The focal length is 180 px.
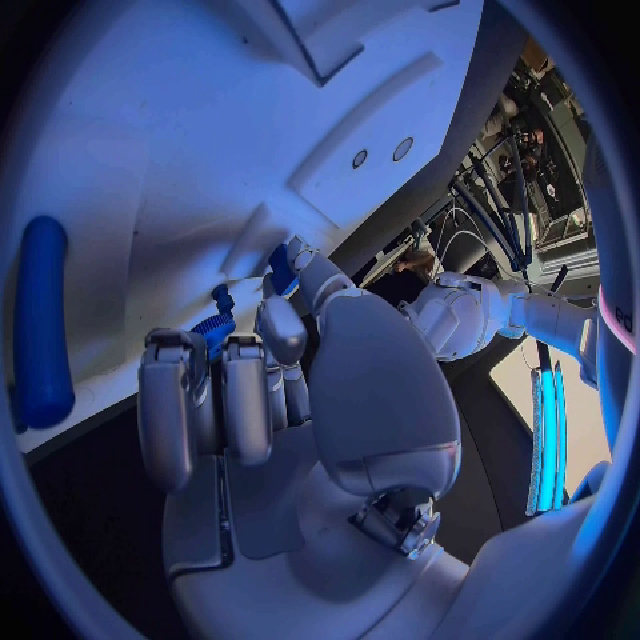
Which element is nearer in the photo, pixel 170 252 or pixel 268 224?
pixel 170 252

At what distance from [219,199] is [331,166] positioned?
0.064m

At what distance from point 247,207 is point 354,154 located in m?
0.069

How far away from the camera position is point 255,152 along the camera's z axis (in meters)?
0.064

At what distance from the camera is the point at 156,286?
77 mm

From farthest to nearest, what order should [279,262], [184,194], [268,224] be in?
[279,262]
[268,224]
[184,194]

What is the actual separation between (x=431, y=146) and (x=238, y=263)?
0.214m

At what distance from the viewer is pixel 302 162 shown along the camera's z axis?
85 mm

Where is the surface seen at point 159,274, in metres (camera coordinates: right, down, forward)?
(-0.082, -0.020, 0.073)

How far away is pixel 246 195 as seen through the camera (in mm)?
80

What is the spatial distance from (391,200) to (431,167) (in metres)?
0.093

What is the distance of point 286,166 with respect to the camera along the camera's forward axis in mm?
81

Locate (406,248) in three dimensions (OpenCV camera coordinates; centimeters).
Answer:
(78.9, -50.0, 140.1)

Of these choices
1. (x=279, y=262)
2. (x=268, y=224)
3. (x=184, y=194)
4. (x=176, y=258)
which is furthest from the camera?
(x=279, y=262)

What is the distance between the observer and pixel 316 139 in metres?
0.077

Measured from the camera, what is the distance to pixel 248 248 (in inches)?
4.20

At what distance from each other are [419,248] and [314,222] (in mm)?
1652

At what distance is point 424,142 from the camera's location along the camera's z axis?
0.395 feet

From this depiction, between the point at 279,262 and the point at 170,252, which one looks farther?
the point at 279,262

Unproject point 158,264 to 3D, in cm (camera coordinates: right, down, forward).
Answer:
(-7.9, -2.3, 6.8)

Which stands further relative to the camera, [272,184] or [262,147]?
[272,184]

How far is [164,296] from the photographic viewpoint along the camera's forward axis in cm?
8.8

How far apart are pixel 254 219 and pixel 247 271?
0.124 ft
